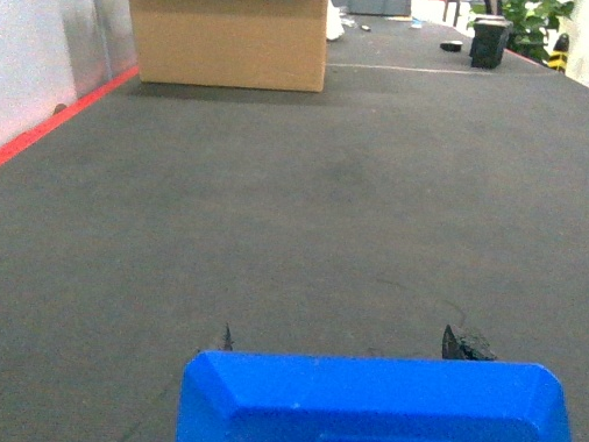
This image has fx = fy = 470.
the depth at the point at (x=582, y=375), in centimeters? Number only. 38.5
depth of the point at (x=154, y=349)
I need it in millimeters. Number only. 399
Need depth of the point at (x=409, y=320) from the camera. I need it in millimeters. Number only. 439
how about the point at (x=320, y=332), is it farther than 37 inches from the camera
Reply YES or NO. NO
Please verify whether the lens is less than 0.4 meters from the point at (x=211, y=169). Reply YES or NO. NO
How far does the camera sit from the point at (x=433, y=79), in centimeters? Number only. 137.0
